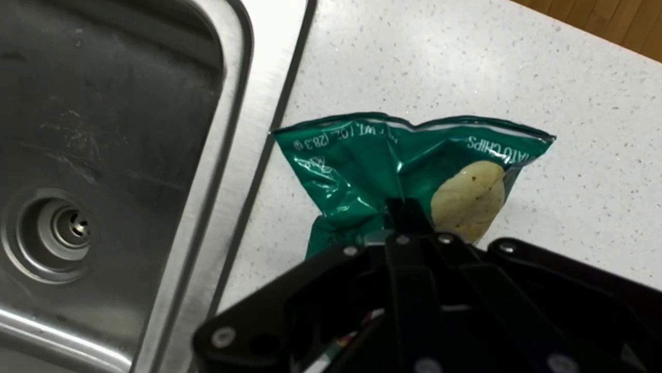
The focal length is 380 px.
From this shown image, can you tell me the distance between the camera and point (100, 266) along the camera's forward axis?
448 millimetres

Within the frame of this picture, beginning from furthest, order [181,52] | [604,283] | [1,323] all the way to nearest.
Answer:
[1,323]
[181,52]
[604,283]

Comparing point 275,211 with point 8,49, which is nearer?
point 275,211

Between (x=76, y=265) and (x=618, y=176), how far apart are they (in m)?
0.56

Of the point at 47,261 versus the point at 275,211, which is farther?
the point at 47,261

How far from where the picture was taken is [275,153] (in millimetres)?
288

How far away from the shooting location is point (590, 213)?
29.0 cm

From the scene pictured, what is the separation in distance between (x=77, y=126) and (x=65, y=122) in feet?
0.05

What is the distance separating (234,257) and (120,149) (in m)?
0.22

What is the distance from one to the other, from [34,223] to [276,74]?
1.280ft

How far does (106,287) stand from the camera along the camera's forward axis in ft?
1.48

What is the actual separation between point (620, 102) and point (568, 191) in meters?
0.07

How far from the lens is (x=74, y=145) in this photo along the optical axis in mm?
421

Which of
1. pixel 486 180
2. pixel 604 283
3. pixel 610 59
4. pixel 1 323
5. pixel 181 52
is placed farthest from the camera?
pixel 1 323

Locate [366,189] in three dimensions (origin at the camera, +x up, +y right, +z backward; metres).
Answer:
(-0.003, 0.014, -0.168)

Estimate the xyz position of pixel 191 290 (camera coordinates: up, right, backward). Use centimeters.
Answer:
(-8.7, -11.5, -30.4)

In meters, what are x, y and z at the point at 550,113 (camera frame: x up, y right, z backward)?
(0.051, 0.159, -0.278)

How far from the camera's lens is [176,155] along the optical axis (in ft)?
1.37

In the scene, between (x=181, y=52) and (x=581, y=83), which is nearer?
(x=581, y=83)

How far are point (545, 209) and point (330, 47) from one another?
20.4 centimetres

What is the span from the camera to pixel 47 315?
45.2cm

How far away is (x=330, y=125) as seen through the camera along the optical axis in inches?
6.52

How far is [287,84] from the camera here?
0.28 metres
